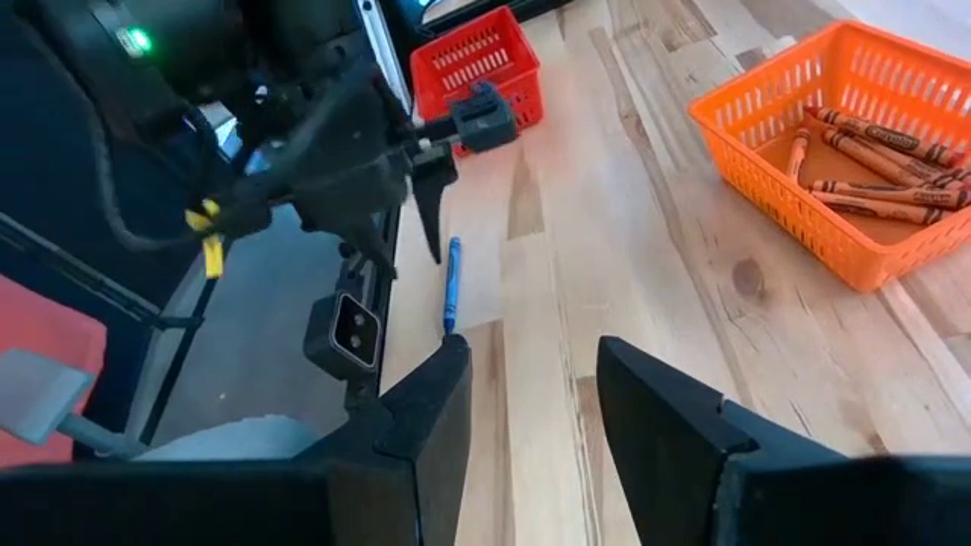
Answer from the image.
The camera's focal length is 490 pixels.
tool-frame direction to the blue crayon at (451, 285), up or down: down
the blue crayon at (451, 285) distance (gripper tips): 264 mm
